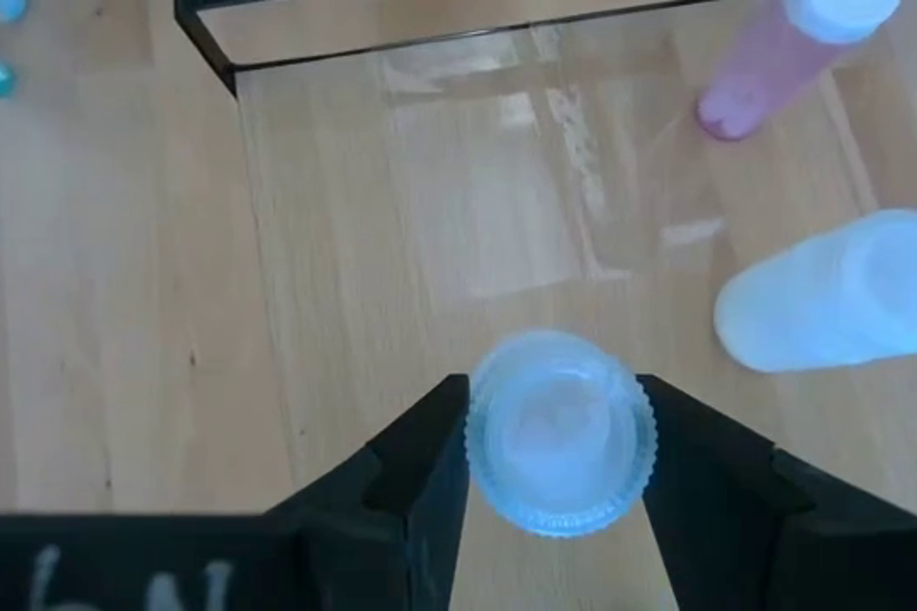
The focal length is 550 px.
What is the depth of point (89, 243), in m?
0.314
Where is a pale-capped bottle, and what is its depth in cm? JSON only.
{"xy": [559, 430], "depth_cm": 8.8}
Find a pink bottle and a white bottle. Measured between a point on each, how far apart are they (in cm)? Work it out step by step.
Pink bottle: pixel (765, 72), depth ≈ 15.2 cm
White bottle: pixel (849, 292), depth ≈ 11.7 cm
Difference across the image ≈ 6.2 cm
Depth difference = 15.2 - 11.7 = 3.5 cm
Distance = √(difference across the image² + depth difference²) = √(6.2² + 3.5²) = 7.1 cm
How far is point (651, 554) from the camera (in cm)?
16.0
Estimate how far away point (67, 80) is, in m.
0.330
